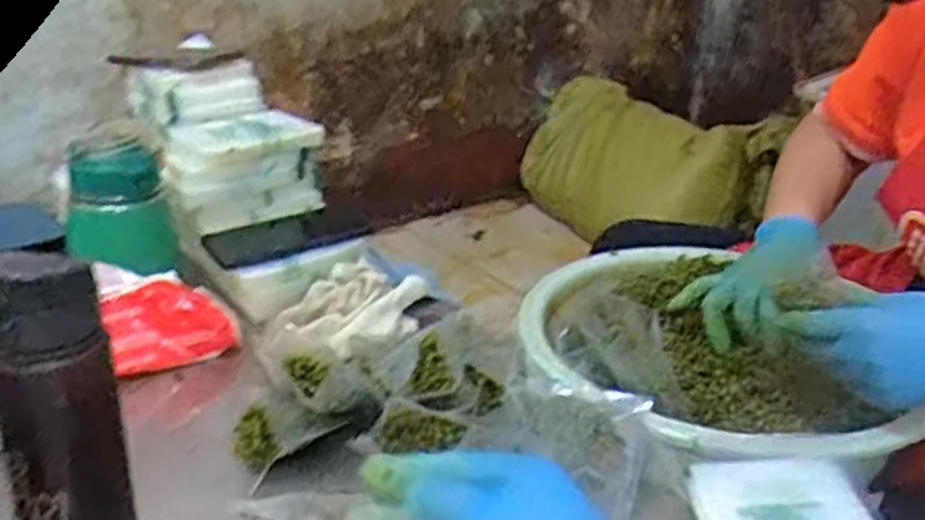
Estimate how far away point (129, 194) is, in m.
0.832
